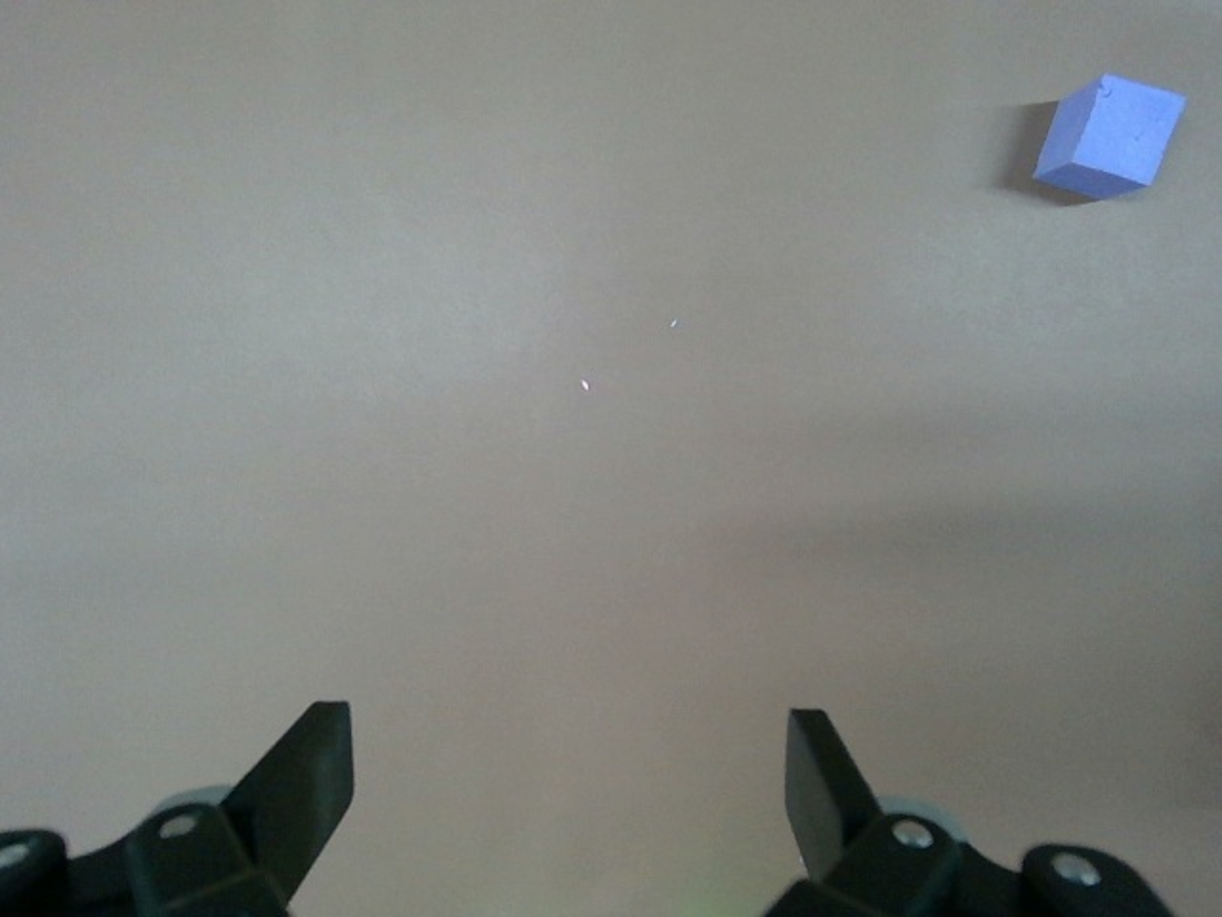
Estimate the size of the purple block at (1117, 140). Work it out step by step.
True size ≈ 7.9 cm
Opposite edges: (1055, 118), (1161, 156)
Size in the image = √((1161 − 1055)² + (156 − 118)²) = 113 px
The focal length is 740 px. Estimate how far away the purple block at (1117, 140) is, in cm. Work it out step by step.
Depth = focal length × true size / size in the image = 740 × 7.9 / 113 = 51.7 cm
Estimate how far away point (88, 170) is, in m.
0.622
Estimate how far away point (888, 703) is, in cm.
65.9
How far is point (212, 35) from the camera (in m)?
0.600
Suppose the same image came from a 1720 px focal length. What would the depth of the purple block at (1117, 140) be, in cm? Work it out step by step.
Depth = focal length × true size / size in the image = 1720 × 7.9 / 113 = 120.2 cm
